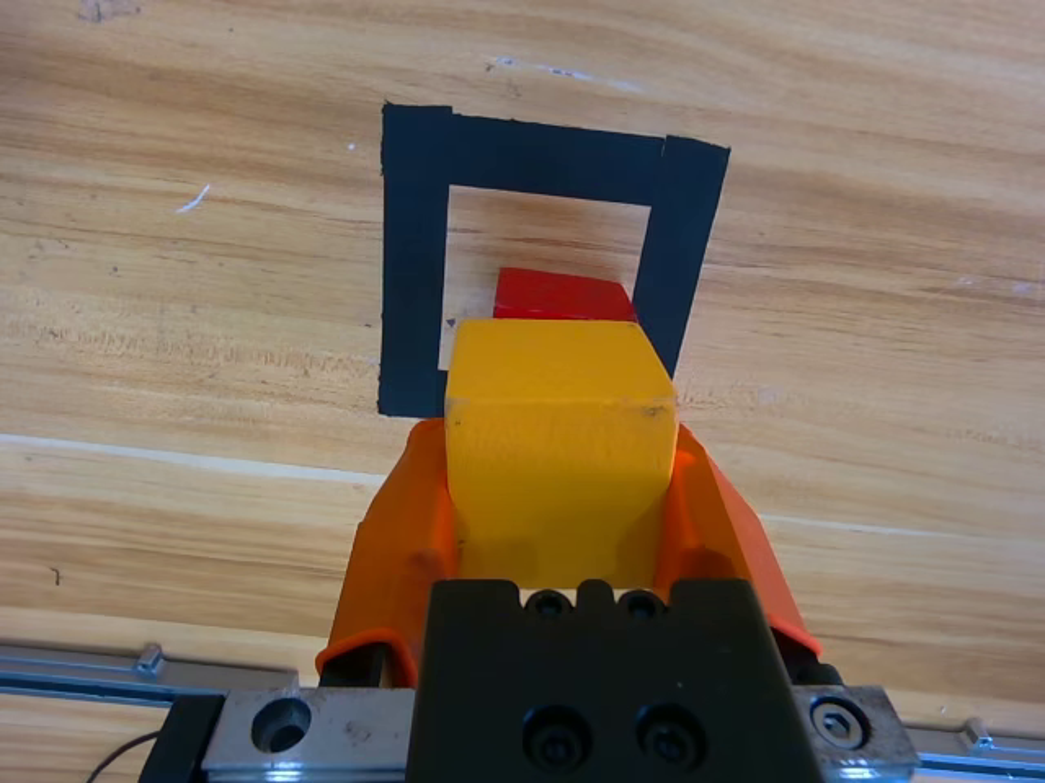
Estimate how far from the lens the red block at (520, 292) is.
Roughly 19.0 centimetres
